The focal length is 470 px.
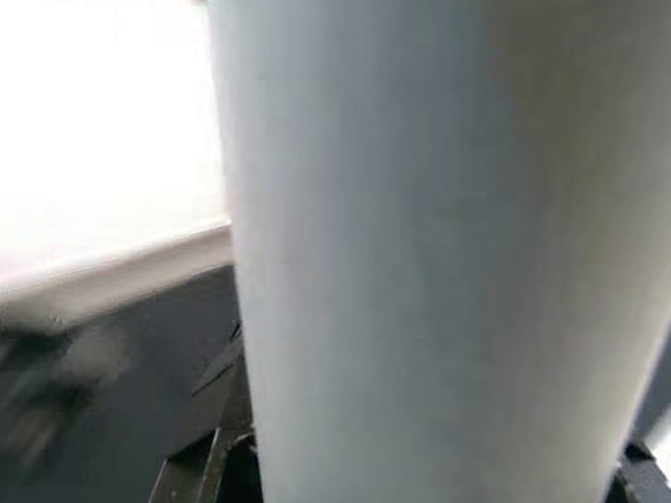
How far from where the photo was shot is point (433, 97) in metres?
0.042

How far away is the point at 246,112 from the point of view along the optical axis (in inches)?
1.89

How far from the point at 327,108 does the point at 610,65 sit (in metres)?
0.026

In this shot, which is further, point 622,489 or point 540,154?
point 622,489

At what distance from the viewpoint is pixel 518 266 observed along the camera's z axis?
0.046 meters

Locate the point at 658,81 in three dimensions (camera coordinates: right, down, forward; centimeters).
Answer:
(3.0, -1.6, 4.2)

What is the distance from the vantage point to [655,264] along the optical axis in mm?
48

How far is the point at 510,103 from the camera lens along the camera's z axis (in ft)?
0.135

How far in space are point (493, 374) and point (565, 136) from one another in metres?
0.025

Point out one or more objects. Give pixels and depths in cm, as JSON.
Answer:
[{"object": "leg", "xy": [432, 246], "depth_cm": 4.6}]

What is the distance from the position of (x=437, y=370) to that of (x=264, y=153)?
3.0cm

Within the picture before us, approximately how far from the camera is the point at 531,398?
51 millimetres

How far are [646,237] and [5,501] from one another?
29.6 cm

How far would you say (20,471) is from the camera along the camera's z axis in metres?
0.246

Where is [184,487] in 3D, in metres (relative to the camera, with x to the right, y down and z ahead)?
(-0.020, 0.031, 0.061)

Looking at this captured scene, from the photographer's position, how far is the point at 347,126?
44mm
